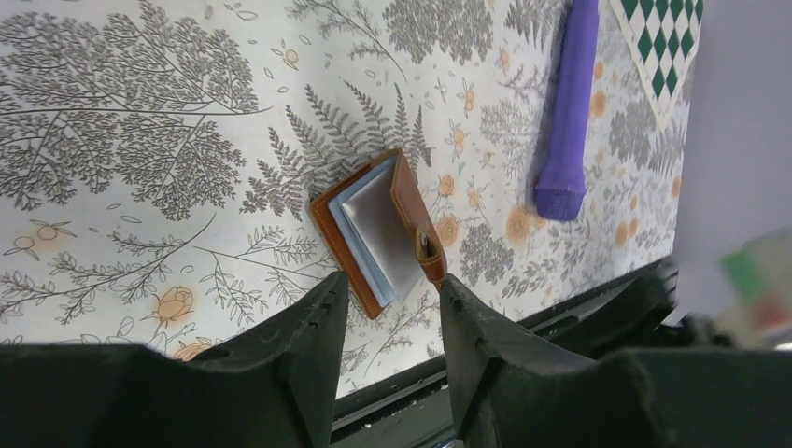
### Which side of the frame should the purple stick located at (559, 190) be slid toward to align with the gripper?
Left.

### Which side of the card holder located at (403, 198) is the purple stick located at (559, 190) on in the image, left or right?
Right.

